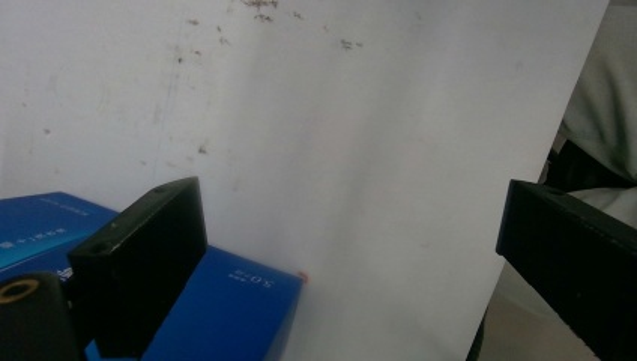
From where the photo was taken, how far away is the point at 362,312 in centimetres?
26.8

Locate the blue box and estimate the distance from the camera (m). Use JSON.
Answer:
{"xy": [227, 309], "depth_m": 0.209}

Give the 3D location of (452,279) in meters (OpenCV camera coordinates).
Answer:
(0.104, 0.076, 0.253)

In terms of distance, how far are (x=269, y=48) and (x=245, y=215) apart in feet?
0.444

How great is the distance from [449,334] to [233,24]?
30.0 centimetres

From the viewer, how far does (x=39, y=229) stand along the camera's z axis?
22.8 centimetres

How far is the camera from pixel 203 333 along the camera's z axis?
18.5 centimetres

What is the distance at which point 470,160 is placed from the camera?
0.788 feet

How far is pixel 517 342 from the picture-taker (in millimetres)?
791

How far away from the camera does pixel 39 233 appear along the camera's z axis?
0.729 feet

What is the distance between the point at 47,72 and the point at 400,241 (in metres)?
0.339

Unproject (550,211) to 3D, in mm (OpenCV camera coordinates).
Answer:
(53, 7, 74)

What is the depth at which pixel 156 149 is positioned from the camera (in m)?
0.280

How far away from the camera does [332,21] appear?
24.3 cm

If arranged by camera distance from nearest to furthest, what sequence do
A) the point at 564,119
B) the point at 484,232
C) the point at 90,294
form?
1. the point at 90,294
2. the point at 484,232
3. the point at 564,119

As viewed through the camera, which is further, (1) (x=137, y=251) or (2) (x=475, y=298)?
(2) (x=475, y=298)

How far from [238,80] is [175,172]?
96mm

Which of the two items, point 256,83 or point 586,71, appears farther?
point 586,71
